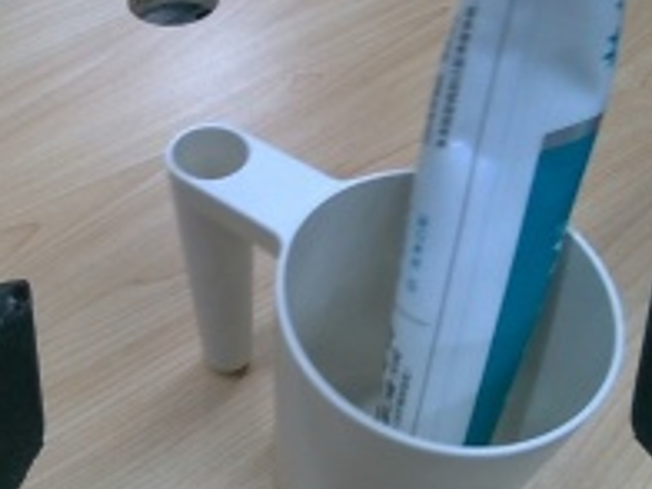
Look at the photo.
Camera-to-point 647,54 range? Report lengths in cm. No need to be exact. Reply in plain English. 39cm or so.
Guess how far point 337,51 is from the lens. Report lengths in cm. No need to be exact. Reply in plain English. Point 337,51 sits about 37cm away.
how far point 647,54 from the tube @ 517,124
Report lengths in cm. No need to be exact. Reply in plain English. Estimated: 27cm.
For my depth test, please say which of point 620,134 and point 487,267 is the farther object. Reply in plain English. Point 620,134 is more distant.
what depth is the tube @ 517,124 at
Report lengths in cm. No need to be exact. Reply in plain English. The tube @ 517,124 sits about 16cm away.
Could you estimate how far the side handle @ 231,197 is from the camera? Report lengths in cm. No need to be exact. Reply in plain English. It's about 17cm away.
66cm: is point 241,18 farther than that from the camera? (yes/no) no
